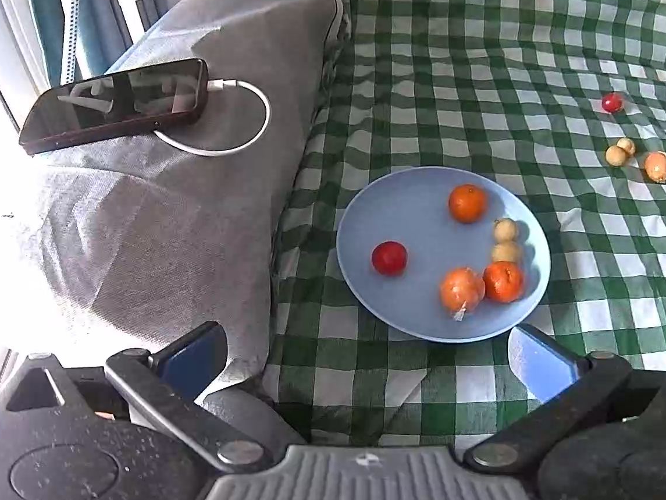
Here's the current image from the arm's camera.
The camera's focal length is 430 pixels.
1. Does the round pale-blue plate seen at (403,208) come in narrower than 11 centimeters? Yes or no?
no
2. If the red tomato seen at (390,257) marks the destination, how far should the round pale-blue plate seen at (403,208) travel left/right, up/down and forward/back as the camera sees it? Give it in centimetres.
1.6 centimeters left, 4.4 centimeters down and 5.6 centimeters back
